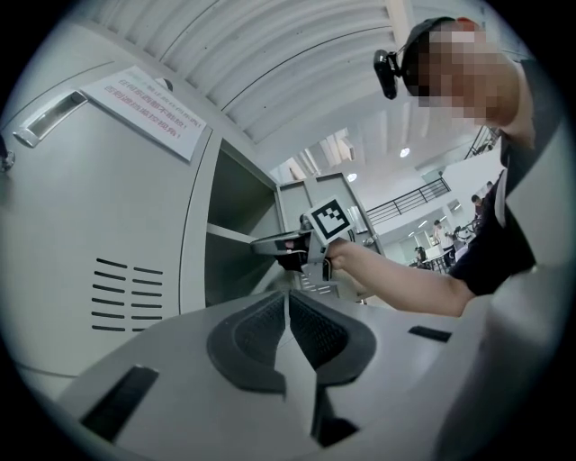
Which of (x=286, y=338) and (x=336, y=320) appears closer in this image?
(x=336, y=320)

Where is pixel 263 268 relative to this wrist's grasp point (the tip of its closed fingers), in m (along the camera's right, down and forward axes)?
(-0.092, 0.090, 0.356)

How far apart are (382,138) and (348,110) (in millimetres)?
4273

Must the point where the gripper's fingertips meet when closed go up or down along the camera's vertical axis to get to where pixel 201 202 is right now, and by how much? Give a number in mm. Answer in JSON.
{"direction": "up", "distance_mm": 93}

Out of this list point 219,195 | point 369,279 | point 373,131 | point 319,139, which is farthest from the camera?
point 373,131

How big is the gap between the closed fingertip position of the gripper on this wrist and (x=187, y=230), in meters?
0.15

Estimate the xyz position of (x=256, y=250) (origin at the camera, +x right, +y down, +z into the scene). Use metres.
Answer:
(-0.059, 0.044, 0.261)

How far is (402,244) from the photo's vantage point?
5088 mm

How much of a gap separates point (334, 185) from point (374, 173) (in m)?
6.20

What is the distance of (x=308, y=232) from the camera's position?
0.23 metres

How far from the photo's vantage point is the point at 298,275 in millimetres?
361

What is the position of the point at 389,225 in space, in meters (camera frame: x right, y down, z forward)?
(4.565, -0.130, 5.232)

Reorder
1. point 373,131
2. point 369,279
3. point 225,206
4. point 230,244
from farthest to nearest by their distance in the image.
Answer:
point 373,131
point 225,206
point 230,244
point 369,279

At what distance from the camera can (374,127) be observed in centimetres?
322.0

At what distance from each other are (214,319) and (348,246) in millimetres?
228

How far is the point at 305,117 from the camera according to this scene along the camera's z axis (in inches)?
41.00

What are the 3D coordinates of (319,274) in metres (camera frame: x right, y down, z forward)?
(0.062, 0.086, 0.243)

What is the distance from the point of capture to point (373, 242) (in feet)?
1.17

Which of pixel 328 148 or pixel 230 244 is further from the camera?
pixel 328 148

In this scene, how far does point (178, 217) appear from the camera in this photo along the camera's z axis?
0.471ft

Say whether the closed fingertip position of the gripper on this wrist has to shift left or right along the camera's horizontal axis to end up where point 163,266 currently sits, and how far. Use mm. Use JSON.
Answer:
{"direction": "left", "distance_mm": 137}

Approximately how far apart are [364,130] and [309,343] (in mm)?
5147

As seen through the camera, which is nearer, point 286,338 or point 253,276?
point 286,338

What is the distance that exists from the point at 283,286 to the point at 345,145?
485.2 cm

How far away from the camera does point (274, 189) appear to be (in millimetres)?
489

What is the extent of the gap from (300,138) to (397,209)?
20.112 feet

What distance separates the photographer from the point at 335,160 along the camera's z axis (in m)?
4.35
